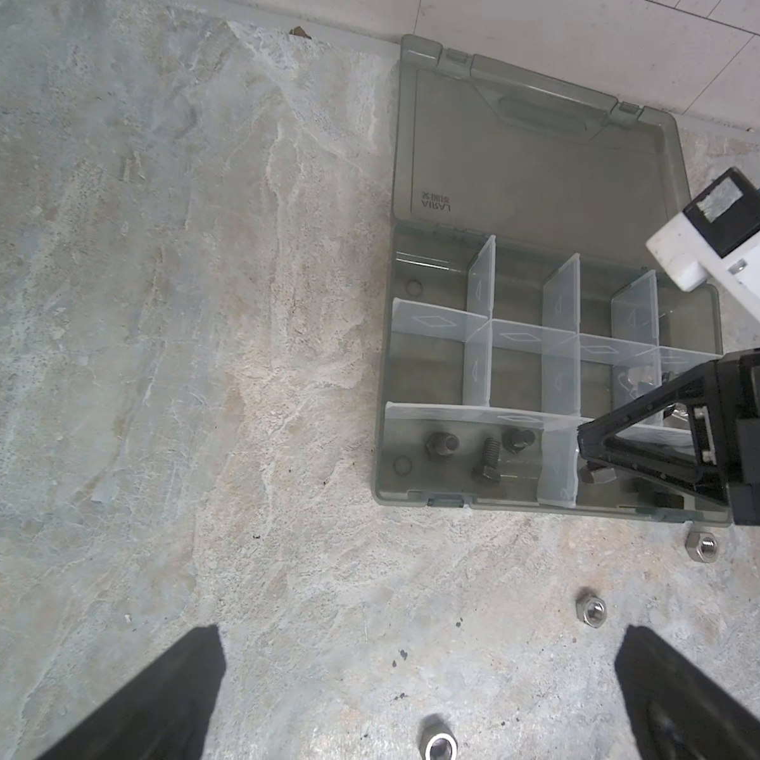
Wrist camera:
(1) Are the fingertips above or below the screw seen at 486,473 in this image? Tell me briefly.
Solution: The fingertips appear below the screw seen at 486,473 in the image.
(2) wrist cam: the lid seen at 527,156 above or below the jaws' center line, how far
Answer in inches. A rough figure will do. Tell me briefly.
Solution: 4 inches up relative to the gripper axis.
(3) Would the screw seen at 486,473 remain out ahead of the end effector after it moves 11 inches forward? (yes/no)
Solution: no
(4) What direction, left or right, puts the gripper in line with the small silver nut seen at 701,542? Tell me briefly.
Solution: My answer: right.
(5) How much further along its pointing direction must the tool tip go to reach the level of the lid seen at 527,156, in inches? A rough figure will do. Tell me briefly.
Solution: 16 inches in the pointing direction.
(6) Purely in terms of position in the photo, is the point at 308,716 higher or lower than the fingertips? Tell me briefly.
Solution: In the photo, the point at 308,716 appears lower than the fingertips.
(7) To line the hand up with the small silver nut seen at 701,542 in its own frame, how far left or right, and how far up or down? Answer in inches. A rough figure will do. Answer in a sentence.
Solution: Move 10 inches to the right and 7 inches down.
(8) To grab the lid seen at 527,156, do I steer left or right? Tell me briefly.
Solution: Right, judging by the image.
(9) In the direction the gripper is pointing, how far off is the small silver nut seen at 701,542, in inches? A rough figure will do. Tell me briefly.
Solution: Estimated 9 inches.
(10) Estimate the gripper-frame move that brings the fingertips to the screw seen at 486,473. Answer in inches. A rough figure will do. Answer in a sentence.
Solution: The hand-frame displacement from the fingertips to the screw seen at 486,473 is 2 inches to the right, 4 inches down and 8 inches forward.
